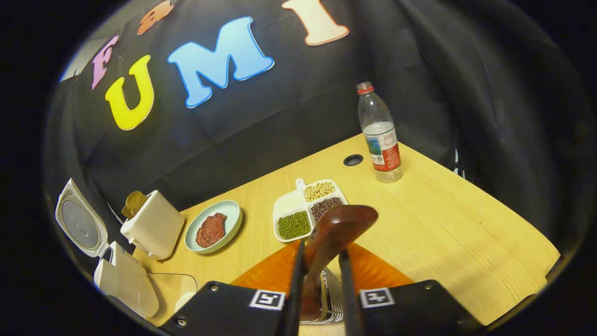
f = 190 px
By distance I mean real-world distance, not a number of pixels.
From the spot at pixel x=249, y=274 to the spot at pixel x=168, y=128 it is 74.9 centimeters.
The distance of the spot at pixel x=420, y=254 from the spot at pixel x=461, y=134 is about 53.9 centimeters.
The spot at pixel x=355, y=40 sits 49.1 centimeters from the camera.
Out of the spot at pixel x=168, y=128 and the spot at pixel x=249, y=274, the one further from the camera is the spot at pixel x=168, y=128.
